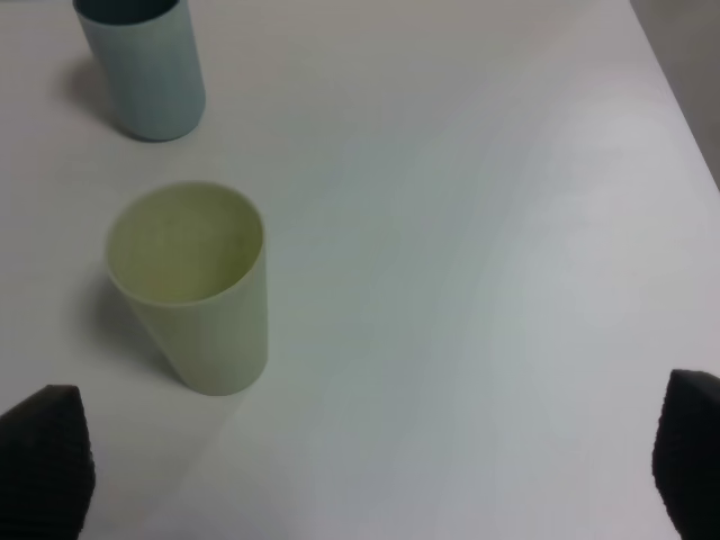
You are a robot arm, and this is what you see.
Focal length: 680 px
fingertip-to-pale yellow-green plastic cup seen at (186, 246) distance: 26.8cm.
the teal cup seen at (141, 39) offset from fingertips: 12.9cm to the left, 4.0cm up, 35.6cm forward.
